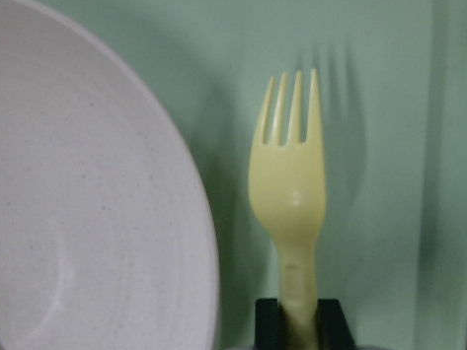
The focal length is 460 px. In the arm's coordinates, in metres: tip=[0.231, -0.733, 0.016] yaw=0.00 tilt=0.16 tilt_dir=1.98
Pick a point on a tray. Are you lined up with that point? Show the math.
Tray: pixel (212, 10)
Going straight down, the gripper lands at: (297, 328)
Gap right in the image ≈ -0.030 m
Gap up in the image ≈ 0.117 m
Image right, in the arm's axes = (cos(yaw), sin(yaw)) = (cos(0.00), sin(0.00)) = (1.000, 0.000)
Image up, in the arm's axes = (-sin(yaw), cos(yaw)) = (0.000, 1.000)
Move = gap right × image right + gap up × image up = -0.030 × (1.000, 0.000) + 0.117 × (0.000, 1.000) = (-0.030, 0.117) m
Target = tip + move = (0.231, -0.733) + (-0.030, 0.117) = (0.201, -0.616) m
Distance to move = √((-0.030)² + 0.117²) = 0.121 m
Lined up (within 0.02 m)? 0.121 ≥ 0.02, so no
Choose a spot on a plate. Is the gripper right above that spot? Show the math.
Plate: pixel (80, 236)
Going straight down, the gripper lands at: (297, 328)
Gap right in the image ≈ -0.085 m
Gap up in the image ≈ 0.032 m
Image right, in the arm's axes = (cos(yaw), sin(yaw)) = (cos(0.00), sin(0.00)) = (1.000, 0.000)
Image up, in the arm's axes = (-sin(yaw), cos(yaw)) = (0.000, 1.000)
Move = gap right × image right + gap up × image up = -0.085 × (1.000, 0.000) + 0.032 × (0.000, 1.000) = (-0.085, 0.032) m
Target = tip + move = (0.231, -0.733) + (-0.085, 0.032) = (0.146, -0.701) m
Distance to move = √((-0.085)² + 0.032²) = 0.091 m
Lined up (within 0.02 m)? 0.091 ≥ 0.02, so no
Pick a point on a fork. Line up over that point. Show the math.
Fork: pixel (286, 167)
Going straight down, the gripper lands at: (297, 328)
Gap right in the image ≈ -0.003 m
Gap up in the image ≈ 0.057 m
Image right, in the arm's axes = (cos(yaw), sin(yaw)) = (cos(0.00), sin(0.00)) = (1.000, 0.000)
Image up, in the arm's axes = (-sin(yaw), cos(yaw)) = (0.000, 1.000)
Move = gap right × image right + gap up × image up = -0.003 × (1.000, 0.000) + 0.057 × (0.000, 1.000) = (-0.003, 0.057) m
Target = tip + move = (0.231, -0.733) + (-0.003, 0.057) = (0.228, -0.676) m
Distance to move = √((-0.003)² + 0.057²) = 0.057 m
Lined up already (within 0.02 m)? 0.057 ≥ 0.02, so no
